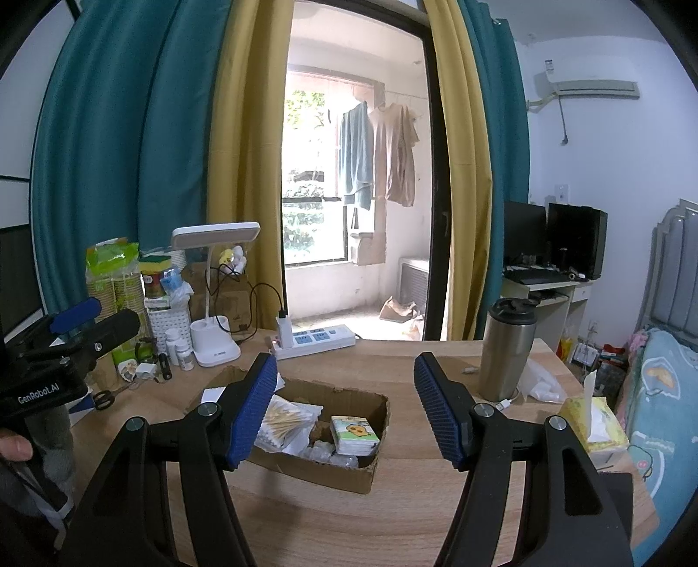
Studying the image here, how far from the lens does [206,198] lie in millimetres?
710

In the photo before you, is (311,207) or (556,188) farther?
(311,207)

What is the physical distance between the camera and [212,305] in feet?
1.865

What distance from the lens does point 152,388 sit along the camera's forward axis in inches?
15.61

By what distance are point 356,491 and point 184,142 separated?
0.893 metres

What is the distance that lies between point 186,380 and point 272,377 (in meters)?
0.456

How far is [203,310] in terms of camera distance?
0.589 m

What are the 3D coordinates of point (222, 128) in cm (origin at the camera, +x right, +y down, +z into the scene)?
(-33.2, -42.5, 58.1)

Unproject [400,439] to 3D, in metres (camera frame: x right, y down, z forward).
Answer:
(0.078, 0.217, 0.330)

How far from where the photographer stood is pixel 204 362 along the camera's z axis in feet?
1.617

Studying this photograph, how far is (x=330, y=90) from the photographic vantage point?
4.823 feet

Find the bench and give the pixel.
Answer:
[392, 515]

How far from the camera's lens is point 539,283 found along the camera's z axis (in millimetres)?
1068

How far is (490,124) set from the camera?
0.900 metres

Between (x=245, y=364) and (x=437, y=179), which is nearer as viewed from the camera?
(x=245, y=364)

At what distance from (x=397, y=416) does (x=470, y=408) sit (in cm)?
33.8

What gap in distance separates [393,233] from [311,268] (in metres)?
0.898

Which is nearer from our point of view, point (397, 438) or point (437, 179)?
point (397, 438)
